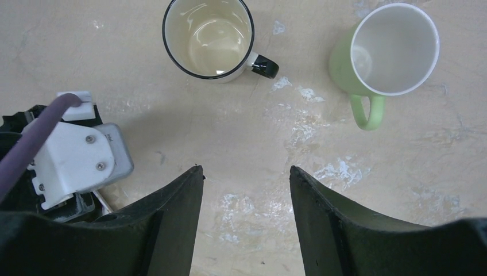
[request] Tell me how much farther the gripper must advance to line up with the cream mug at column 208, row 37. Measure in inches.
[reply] 9.2
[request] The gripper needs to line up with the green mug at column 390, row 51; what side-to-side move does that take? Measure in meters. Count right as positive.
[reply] +0.169
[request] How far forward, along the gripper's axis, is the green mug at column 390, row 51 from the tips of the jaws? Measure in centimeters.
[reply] 19.1
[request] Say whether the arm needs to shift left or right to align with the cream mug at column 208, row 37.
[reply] left
